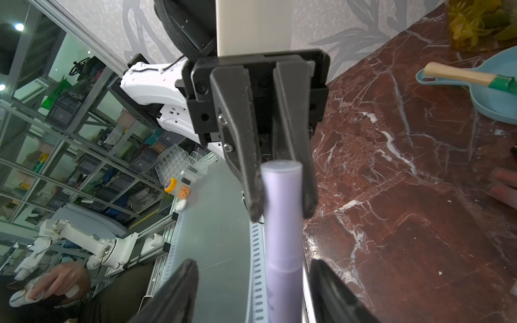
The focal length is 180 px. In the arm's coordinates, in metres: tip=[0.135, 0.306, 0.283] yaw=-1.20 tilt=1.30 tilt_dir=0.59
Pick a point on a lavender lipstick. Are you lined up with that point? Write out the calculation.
Lavender lipstick: pixel (282, 238)
Where the gripper would land if lowered vertically: (376, 318)
Gap right in the image ≈ 0.030 m (measured parallel to the ground, though from here the point appears left of the landing spot)
Gap up in the image ≈ 0.001 m
Image right, in the arm's axes = (cos(yaw), sin(yaw)) = (cos(-1.20), sin(-1.20)) = (0.362, -0.932)
Image up, in the arm's axes = (-sin(yaw), cos(yaw)) = (0.932, 0.362)
Move = gap right × image right + gap up × image up = 0.030 × (0.362, -0.932) + 0.001 × (0.932, 0.362) = (0.012, -0.028) m
Goal = tip + move = (0.135, 0.306) + (0.012, -0.028) = (0.147, 0.278) m
Length of the move = √(0.012² + (-0.028)²) = 0.030 m
Lined up (within 0.02 m)? 0.030 ≥ 0.02, so no
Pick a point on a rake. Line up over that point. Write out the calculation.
Rake: pixel (459, 75)
Where the gripper would land if lowered vertically: (376, 318)
Gap right in the image ≈ 0.255 m
Gap up in the image ≈ 0.282 m
Image right, in the arm's axes = (cos(yaw), sin(yaw)) = (cos(-1.20), sin(-1.20)) = (0.362, -0.932)
Image up, in the arm's axes = (-sin(yaw), cos(yaw)) = (0.932, 0.362)
Move = gap right × image right + gap up × image up = 0.255 × (0.362, -0.932) + 0.282 × (0.932, 0.362) = (0.355, -0.136) m
Goal = tip + move = (0.135, 0.306) + (0.355, -0.136) = (0.490, 0.170) m
Length of the move = √(0.355² + (-0.136)²) = 0.380 m
Lined up before the move (within 0.02 m)? 0.380 ≥ 0.02, so no
